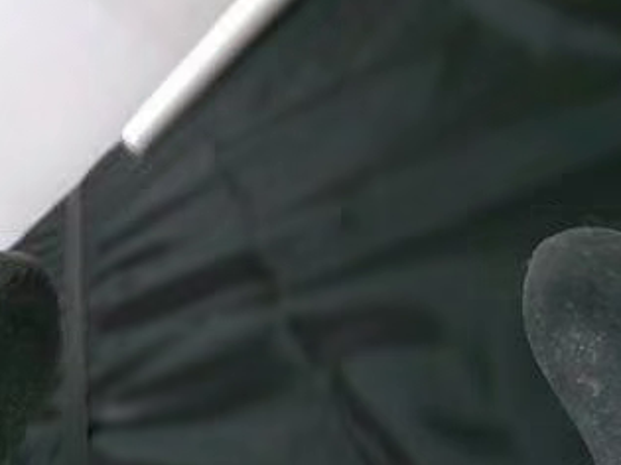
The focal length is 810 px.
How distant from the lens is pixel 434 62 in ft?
1.619

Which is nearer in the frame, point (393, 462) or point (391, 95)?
point (393, 462)

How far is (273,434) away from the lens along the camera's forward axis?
383 millimetres

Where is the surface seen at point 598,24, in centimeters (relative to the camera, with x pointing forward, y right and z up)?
(41.8, 14.2, 10.4)

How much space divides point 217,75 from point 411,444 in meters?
0.468

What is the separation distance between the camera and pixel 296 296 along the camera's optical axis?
1.425ft

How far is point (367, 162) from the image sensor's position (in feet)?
1.543

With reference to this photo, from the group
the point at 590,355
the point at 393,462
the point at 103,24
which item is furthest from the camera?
the point at 103,24

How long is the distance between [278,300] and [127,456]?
12.1cm

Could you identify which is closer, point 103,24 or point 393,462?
point 393,462

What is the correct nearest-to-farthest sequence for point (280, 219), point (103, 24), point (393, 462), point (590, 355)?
point (590, 355), point (393, 462), point (280, 219), point (103, 24)

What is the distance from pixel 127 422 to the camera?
1.520 ft

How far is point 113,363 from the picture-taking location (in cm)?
51.6

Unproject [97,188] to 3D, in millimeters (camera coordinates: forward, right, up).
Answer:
(753, -202, 42)

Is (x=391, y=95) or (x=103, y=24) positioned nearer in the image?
(x=391, y=95)

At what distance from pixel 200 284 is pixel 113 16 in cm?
31.6

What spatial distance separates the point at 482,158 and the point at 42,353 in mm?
339

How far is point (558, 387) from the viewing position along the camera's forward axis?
10.3cm

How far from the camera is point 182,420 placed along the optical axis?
432 millimetres

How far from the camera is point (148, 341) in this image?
0.505 m

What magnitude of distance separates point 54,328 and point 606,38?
0.370m

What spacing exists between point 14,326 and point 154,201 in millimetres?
569

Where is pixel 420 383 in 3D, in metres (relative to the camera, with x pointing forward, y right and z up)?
(0.347, 0.045, -0.062)
